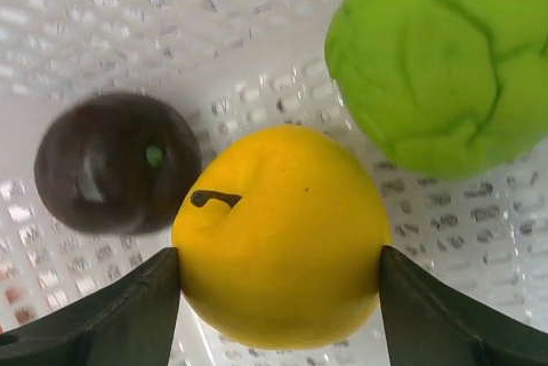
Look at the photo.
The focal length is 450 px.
To centre the dark brown ball by extending the frame, which side should I extend, left or right?
Left.

In standard image coordinates, where y grows downward, which of the yellow toy fruit seen at (281, 231) or the dark brown ball has the larger y value?
The yellow toy fruit.

To move the dark brown ball to the centre of the picture, should it be slid right or left?
Right.

Scanning the photo from top to bottom, do you reach the yellow toy fruit seen at (281, 231) before the dark brown ball?
No.

